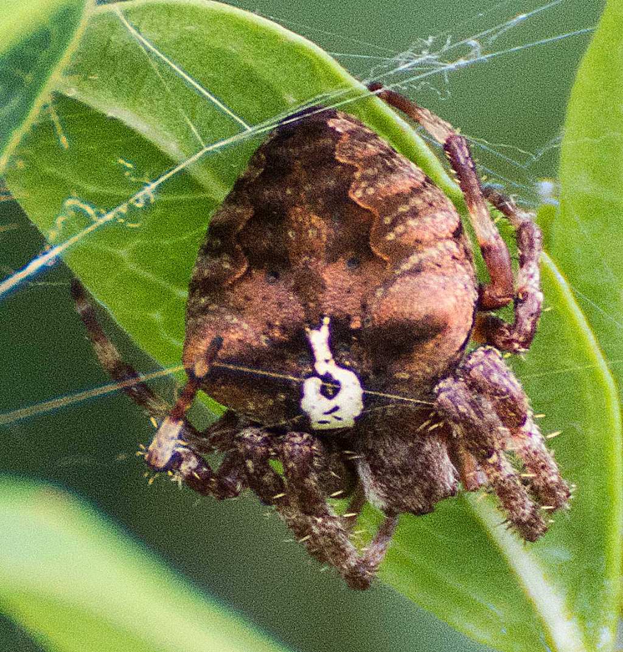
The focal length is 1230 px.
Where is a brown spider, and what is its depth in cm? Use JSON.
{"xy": [352, 327], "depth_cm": 5.0}
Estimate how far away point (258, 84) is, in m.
0.046
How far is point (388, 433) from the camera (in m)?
0.056
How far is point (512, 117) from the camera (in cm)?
6.4
